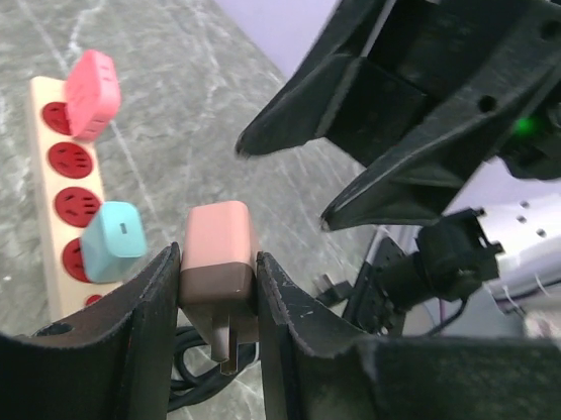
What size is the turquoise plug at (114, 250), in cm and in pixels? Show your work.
Actual size ≈ 5.7 cm
Edges: (106, 202), (119, 280)
Size in the image = sqrt((119 - 106)^2 + (280 - 202)^2) = 79 px
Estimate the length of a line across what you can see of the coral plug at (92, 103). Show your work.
Actual size ≈ 7.3 cm
Edges: (92, 49), (92, 140)
Size in the image = 140 - 49 = 91 px
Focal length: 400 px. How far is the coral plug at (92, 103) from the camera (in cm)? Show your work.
Depth = focal length * actual size / size in the image = 400 * 7.3 / 91 = 32.1 cm
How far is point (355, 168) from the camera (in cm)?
68.5
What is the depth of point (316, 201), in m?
0.56
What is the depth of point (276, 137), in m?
0.20
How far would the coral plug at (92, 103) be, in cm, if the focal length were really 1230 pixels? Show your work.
Depth = focal length * actual size / size in the image = 1230 * 7.3 / 91 = 98.7 cm
